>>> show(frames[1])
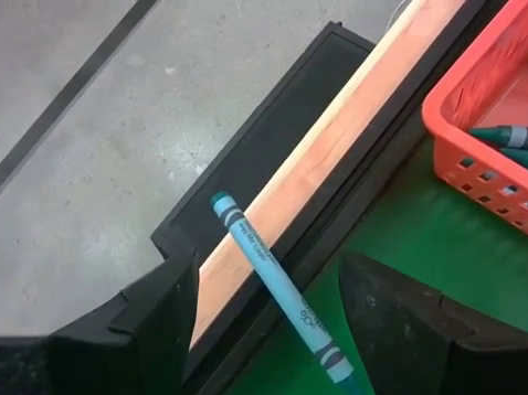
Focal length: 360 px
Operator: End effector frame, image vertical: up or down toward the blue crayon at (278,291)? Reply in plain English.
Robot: It's down.
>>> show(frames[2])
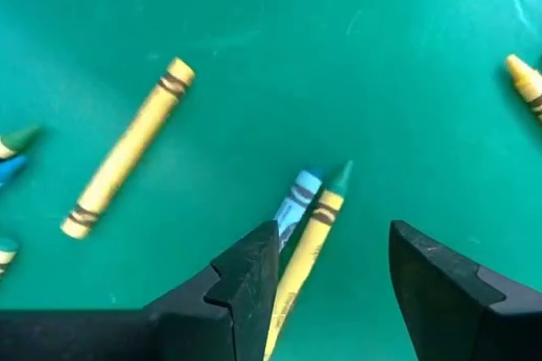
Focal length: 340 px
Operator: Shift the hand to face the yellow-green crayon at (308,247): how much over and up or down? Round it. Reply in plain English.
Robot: 0.01 m left and 0.01 m down, then it's aligned.
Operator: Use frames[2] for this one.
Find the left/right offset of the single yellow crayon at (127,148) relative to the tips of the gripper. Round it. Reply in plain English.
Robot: Close to 0.08 m left.
